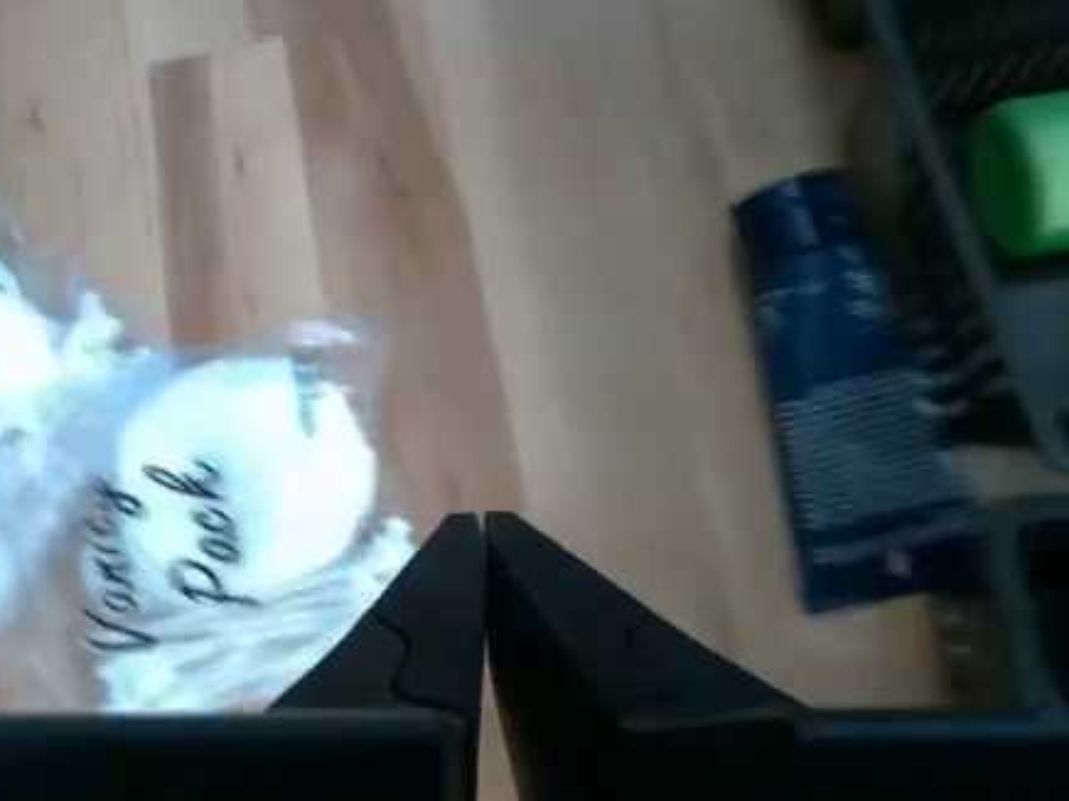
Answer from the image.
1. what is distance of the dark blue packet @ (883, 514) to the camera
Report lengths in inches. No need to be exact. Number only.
7
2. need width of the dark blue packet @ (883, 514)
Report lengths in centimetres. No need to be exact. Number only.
3
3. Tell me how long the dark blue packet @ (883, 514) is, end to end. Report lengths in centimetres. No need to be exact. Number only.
10
